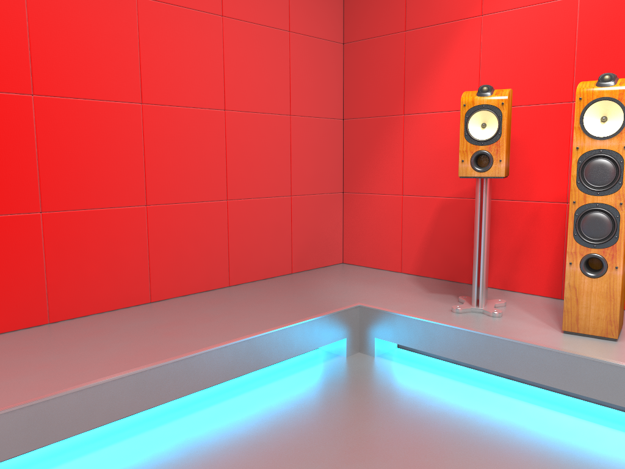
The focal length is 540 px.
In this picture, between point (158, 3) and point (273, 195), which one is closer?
point (158, 3)

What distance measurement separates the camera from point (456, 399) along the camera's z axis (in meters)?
2.21

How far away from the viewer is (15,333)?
7.51 ft

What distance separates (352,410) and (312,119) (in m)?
2.00

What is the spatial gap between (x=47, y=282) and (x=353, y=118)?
2156 millimetres

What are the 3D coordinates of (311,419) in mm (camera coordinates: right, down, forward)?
(-3, 699, 2042)

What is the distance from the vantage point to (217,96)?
2.96 meters

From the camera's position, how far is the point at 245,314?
257 centimetres

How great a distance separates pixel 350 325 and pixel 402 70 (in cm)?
164

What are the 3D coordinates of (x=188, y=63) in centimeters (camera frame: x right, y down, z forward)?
(-64, -89, 282)

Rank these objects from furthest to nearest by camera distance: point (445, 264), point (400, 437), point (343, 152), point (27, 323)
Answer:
point (343, 152)
point (445, 264)
point (27, 323)
point (400, 437)

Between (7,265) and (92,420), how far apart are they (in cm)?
90

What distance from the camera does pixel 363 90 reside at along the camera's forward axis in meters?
3.57

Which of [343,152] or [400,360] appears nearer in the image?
[400,360]

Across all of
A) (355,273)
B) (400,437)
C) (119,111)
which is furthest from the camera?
(355,273)

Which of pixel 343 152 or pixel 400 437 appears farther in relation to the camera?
pixel 343 152

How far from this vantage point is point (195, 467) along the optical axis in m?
1.73

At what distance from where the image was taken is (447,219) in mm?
3225

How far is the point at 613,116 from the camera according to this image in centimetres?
208

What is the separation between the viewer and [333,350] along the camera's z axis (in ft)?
9.01

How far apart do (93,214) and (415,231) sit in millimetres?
1878

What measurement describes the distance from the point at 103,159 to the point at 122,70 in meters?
0.43

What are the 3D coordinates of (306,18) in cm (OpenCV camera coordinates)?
(-4, -135, 338)
